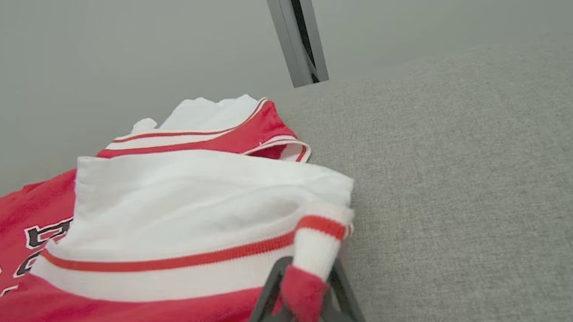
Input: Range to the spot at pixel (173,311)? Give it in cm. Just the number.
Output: 14
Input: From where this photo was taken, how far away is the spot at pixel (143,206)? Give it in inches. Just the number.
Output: 8
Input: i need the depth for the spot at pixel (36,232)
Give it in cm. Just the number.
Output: 25
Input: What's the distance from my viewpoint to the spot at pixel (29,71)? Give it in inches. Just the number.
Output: 29
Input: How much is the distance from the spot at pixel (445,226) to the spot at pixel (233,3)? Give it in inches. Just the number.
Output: 22
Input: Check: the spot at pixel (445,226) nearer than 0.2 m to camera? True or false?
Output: True
